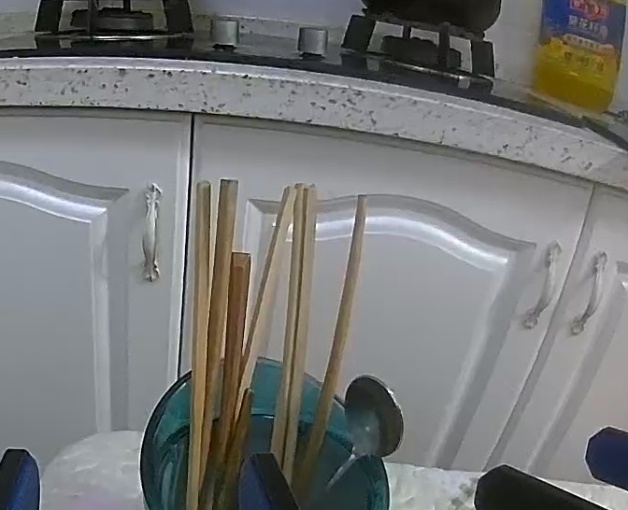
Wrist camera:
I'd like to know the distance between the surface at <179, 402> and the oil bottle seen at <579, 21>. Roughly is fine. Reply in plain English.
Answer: A string stretched from the surface at <179, 402> to the oil bottle seen at <579, 21> would measure 99 centimetres.
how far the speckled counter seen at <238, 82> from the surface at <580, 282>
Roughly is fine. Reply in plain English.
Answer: The speckled counter seen at <238, 82> and the surface at <580, 282> are 45 centimetres apart.
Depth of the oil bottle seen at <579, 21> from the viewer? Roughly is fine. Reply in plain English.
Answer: From the viewpoint of this photo, the oil bottle seen at <579, 21> is 91 centimetres away.
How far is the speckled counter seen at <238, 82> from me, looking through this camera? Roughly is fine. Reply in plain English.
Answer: From the lens, the speckled counter seen at <238, 82> is about 51 centimetres away.
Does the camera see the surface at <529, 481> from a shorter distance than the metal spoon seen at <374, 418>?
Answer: Yes.
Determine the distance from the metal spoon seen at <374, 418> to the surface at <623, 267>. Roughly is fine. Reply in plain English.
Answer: As the crow flies, the metal spoon seen at <374, 418> to the surface at <623, 267> is 53 centimetres.
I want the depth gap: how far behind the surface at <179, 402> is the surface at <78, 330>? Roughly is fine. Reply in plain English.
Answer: How much farther the surface at <78, 330> is than the surface at <179, 402> from the camera: 36 centimetres.
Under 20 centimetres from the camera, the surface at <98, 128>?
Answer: No.
